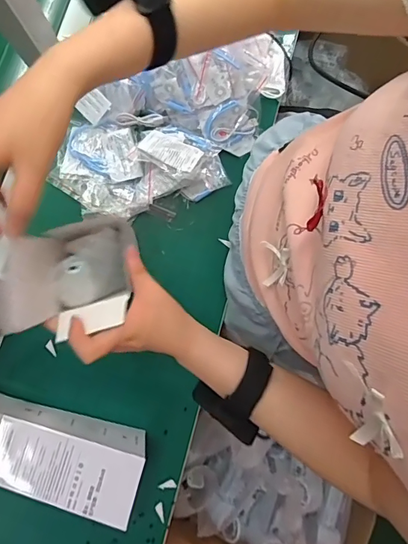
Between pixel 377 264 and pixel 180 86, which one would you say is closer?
pixel 377 264

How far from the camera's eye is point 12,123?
0.228 meters

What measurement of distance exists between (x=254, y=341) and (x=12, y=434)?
0.280 metres

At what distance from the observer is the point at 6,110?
227 mm

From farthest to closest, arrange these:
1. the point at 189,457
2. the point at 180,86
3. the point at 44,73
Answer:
the point at 189,457 > the point at 180,86 > the point at 44,73

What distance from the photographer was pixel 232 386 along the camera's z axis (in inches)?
16.55

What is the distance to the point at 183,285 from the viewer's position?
0.562 meters

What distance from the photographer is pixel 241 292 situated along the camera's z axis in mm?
482

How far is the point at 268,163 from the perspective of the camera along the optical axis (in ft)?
1.446

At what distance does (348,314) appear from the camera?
25.1 centimetres

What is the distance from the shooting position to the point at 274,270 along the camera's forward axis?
37.9 centimetres

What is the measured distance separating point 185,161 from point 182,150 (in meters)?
0.020

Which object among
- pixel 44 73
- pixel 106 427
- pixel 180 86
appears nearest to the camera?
pixel 44 73

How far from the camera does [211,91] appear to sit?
0.503 meters

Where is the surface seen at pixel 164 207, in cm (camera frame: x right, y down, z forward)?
(-5.4, -8.9, 54.2)

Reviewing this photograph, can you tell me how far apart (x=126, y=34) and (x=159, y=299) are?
242mm

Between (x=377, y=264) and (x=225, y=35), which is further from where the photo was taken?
(x=225, y=35)

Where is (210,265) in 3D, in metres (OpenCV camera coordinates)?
(0.007, -0.014, 0.565)

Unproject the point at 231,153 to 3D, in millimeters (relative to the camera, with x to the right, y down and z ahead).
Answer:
(39, -166, 549)

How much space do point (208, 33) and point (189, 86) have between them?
0.216 meters

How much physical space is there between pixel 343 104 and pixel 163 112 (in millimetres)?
811

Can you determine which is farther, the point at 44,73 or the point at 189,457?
the point at 189,457

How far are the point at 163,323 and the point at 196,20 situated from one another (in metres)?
0.269
